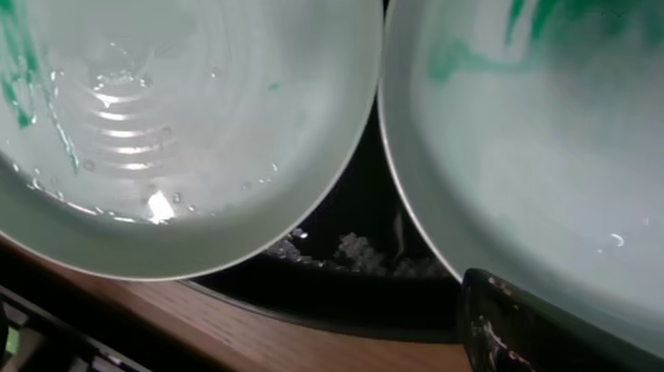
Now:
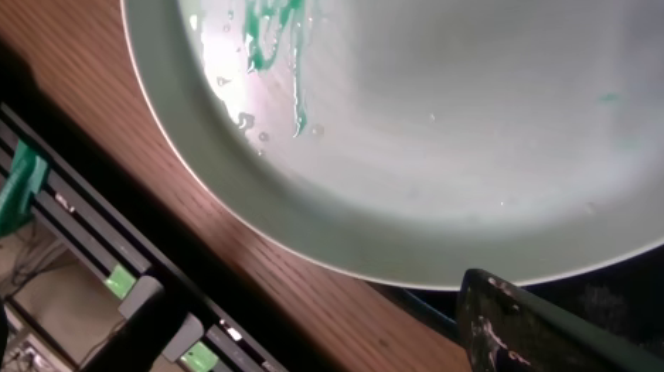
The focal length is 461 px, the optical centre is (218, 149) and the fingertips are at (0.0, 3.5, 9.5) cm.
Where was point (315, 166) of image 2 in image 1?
[101, 195]
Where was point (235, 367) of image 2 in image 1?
out of view
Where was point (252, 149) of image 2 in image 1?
[52, 195]
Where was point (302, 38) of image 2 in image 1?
[49, 93]
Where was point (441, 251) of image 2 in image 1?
[214, 237]
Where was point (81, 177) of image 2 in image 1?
out of view
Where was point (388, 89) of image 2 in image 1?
[126, 118]
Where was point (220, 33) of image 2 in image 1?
out of view
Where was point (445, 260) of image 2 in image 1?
[221, 243]
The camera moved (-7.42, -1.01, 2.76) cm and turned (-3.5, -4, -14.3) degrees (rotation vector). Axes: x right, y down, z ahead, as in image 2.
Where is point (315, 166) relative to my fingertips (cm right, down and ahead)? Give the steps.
Same point in image 1: (101, 195)
Lens distortion: small
With the camera's turn undone = (101, 195) rotated by (3.5, 4, 14.3) degrees = (131, 141)
Parallax in x = 131 - 315 = -184 px
Pixels from centre = 131 - 218 = -87 px
Depth = (focal length * move right - pixels from centre * move ahead) / parallax = (461 * (-7.42) - (-87) * 2.76) / (-184) = (-3420.62 - (-240.12)) / (-184) = -3180.5 / (-184) = 17.3 cm
Right of the camera = (x - centre x) * depth / focal length = (315 - 218) * 17.3 / 461 = 3.6 cm
Down from the camera = (y - centre y) * depth / focal length = (166 - 149) * 17.3 / 461 = 0.6 cm
Offset = (right, down, depth) - fingertips = (3.6, 0.6, 17.3) - (0.0, 3.5, 9.5) = (3.6, -2.9, 7.8) cm
Between the fingers? no
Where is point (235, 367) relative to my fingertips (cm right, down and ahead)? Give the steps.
Same point in image 1: out of view, so can't triangulate
Estimated depth ≈ 25.1 cm
Right of the camera = (x - centre x) * depth / focal length = (235 - 218) * 25.1 / 461 = 0.9 cm
Down from the camera = (y - centre y) * depth / focal length = (367 - 149) * 25.1 / 461 = 11.9 cm
Offset = (right, down, depth) - fingertips = (0.9, 11.9, 25.1) - (0.0, 3.5, 9.5) = (0.9, 8.4, 15.6) cm
Between the fingers? no
